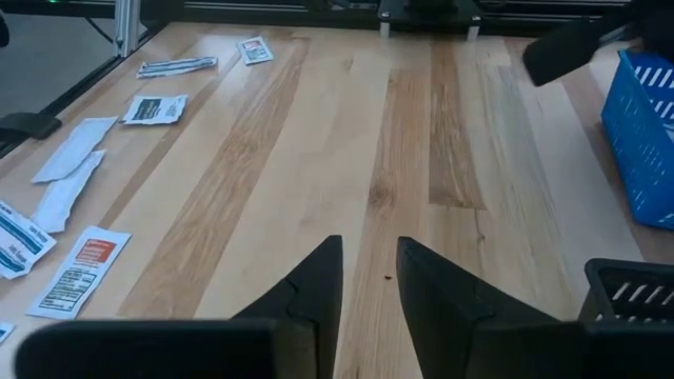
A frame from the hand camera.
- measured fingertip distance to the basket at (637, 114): 9.6 inches.
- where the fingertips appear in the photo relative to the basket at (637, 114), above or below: Below.
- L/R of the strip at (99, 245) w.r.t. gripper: Left.
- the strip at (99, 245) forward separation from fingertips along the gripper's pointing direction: 4.2 inches.
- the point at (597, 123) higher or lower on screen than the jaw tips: Higher.
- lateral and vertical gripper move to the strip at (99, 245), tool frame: Left: 6.8 inches / down: 2.4 inches.
